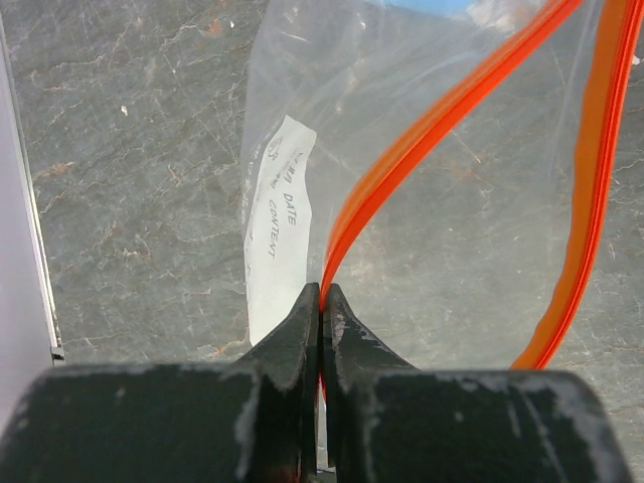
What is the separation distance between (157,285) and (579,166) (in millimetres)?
406

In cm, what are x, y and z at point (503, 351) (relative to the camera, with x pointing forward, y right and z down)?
(32.6, 14.6, 9.3)

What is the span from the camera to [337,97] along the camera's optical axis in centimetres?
33.0

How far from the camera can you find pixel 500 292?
0.318 metres

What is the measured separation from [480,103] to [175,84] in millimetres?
275

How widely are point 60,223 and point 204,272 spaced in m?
0.196

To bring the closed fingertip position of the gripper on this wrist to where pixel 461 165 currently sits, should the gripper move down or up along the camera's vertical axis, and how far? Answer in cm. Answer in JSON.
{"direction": "up", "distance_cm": 7.9}

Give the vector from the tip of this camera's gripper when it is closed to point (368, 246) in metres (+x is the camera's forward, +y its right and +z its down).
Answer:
(0.194, 0.038, -0.015)

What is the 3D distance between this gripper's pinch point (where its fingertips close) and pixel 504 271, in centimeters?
21.9

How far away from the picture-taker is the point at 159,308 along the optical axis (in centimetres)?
42.7

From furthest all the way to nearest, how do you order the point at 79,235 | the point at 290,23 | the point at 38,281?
the point at 38,281 > the point at 79,235 > the point at 290,23

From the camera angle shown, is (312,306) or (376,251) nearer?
(312,306)

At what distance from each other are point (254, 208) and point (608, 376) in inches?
12.90

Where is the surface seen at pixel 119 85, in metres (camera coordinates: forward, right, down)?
(0.390, -0.210, -0.156)

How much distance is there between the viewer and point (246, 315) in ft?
1.296

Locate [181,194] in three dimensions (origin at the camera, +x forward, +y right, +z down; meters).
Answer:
(0.391, -0.146, -0.046)

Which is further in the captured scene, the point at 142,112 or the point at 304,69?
the point at 142,112

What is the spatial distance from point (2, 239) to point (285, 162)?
399 mm

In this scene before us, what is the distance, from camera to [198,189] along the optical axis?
38.4cm

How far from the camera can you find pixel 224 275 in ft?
1.292

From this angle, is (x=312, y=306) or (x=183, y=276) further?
(x=183, y=276)

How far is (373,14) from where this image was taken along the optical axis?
0.307 meters

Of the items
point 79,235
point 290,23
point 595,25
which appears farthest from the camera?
point 79,235

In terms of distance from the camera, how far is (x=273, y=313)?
1.268 feet

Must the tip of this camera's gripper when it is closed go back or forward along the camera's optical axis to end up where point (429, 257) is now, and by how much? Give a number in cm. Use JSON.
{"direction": "forward", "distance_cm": 18.0}

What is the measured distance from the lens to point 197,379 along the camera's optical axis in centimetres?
3.3

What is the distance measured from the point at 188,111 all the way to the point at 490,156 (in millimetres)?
274
